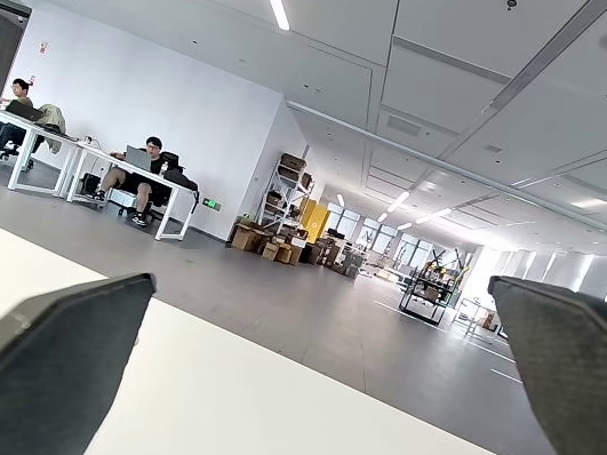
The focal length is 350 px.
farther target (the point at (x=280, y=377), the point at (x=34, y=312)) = the point at (x=280, y=377)
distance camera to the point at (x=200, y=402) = 12 inches
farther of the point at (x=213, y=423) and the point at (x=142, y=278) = the point at (x=213, y=423)
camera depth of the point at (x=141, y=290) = 4 inches
